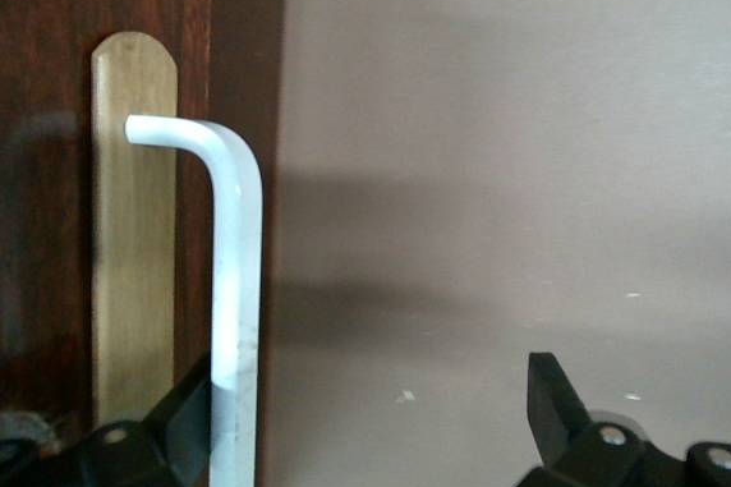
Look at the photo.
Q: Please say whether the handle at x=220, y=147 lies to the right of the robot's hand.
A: Nope
